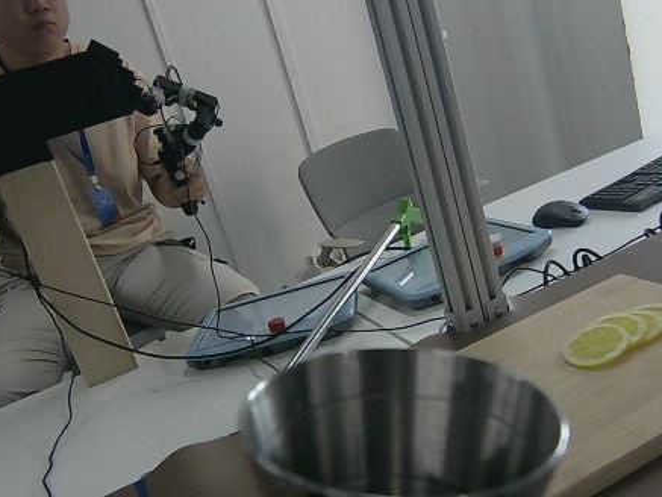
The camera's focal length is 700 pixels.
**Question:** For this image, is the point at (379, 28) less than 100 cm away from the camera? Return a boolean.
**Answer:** true

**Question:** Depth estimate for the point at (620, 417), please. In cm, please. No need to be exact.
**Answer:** 53 cm

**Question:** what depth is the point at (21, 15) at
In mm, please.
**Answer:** 1440 mm

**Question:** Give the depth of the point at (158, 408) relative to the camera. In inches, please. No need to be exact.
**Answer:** 43 in

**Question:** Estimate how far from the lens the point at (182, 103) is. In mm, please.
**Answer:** 1289 mm

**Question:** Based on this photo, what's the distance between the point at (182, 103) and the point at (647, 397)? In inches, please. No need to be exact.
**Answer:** 39 in

